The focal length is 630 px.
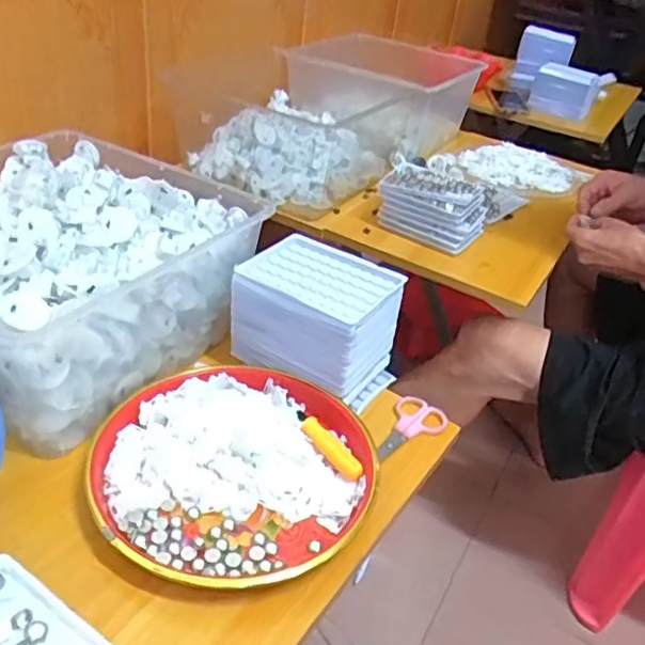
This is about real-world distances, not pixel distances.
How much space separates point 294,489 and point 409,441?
125 mm

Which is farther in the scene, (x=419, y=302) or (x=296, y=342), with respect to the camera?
(x=419, y=302)

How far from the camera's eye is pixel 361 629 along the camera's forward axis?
92.8 centimetres

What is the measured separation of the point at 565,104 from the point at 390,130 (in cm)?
58.6

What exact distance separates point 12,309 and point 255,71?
78.1cm

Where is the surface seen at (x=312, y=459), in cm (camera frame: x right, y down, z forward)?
(-0.8, 11.4, 52.3)

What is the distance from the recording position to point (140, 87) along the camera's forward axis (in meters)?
0.963

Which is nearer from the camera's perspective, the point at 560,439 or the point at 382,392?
the point at 382,392

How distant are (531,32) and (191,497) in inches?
52.41

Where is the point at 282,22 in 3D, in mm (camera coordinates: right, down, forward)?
(-72, -536, 1131)

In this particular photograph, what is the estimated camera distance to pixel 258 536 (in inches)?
18.25

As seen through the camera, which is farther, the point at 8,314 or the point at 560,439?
the point at 560,439

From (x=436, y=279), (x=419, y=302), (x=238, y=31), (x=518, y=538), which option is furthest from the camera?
(x=419, y=302)

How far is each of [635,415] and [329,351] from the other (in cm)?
48.5

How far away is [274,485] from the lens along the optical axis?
49.6cm

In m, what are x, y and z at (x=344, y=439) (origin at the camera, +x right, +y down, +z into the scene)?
(0.019, 0.101, 0.547)

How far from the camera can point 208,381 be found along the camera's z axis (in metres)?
0.571

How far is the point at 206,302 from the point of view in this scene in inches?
23.69

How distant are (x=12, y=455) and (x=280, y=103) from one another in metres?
0.781

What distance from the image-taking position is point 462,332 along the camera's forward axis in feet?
2.965

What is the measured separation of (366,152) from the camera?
3.425ft

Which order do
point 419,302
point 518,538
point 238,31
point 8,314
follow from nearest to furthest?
point 8,314 < point 238,31 < point 518,538 < point 419,302

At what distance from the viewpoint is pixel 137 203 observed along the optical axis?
0.591 m
